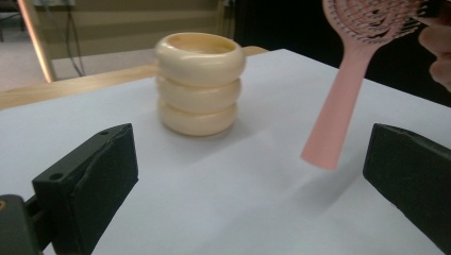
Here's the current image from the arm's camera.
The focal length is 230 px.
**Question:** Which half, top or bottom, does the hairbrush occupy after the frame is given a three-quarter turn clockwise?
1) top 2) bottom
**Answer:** 1

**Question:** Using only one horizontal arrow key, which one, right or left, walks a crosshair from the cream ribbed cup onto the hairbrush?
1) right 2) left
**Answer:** 1

